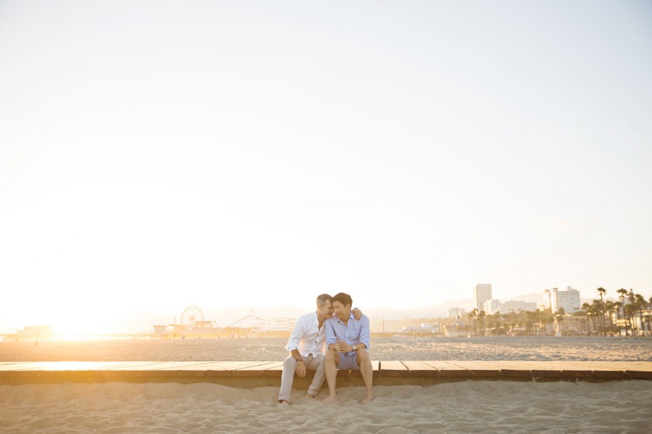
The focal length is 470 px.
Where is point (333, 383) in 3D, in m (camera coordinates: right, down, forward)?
(0.08, 1.75, 4.95)

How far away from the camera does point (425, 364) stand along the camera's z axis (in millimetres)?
6000

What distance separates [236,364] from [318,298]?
1.76 metres

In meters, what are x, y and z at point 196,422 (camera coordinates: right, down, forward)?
(-1.14, 1.82, 4.15)

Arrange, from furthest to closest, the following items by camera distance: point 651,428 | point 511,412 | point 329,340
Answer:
point 329,340 > point 511,412 > point 651,428

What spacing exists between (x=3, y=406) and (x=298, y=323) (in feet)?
10.5

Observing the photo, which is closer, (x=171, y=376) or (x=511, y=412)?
(x=511, y=412)

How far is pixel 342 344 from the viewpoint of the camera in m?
4.95

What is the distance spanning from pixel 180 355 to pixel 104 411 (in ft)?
82.8

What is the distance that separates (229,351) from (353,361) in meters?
30.2

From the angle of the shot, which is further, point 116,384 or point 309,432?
point 116,384

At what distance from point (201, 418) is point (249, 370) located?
1.10 metres

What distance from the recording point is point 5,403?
511 centimetres

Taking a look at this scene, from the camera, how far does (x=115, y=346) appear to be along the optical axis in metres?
46.3

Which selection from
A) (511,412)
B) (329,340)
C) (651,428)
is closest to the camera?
(651,428)

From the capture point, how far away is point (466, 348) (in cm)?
3441

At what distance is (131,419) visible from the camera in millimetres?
4289

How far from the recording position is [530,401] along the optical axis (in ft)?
15.1

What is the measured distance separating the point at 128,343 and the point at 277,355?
39.5 metres

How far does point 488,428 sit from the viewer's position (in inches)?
149

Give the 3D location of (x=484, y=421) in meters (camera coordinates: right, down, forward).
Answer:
(1.35, 1.74, 4.00)

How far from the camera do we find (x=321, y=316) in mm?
5375

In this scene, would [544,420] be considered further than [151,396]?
No
